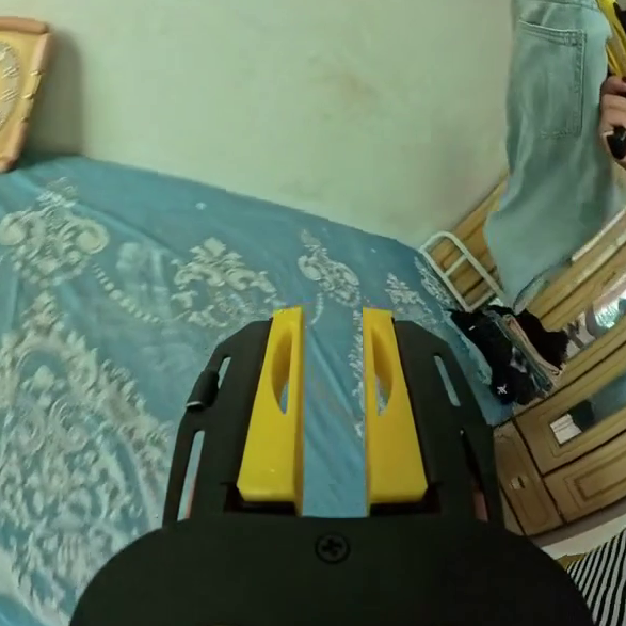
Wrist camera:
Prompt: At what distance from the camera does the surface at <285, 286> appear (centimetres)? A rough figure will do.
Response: 77 centimetres

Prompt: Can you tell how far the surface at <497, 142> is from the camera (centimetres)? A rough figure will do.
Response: 123 centimetres

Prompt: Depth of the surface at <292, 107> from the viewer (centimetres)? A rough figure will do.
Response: 80 centimetres

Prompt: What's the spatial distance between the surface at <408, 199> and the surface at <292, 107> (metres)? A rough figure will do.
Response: 0.77 metres

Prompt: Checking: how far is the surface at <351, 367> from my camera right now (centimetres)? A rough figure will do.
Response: 70 centimetres

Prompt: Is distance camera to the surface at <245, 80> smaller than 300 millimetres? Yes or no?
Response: no

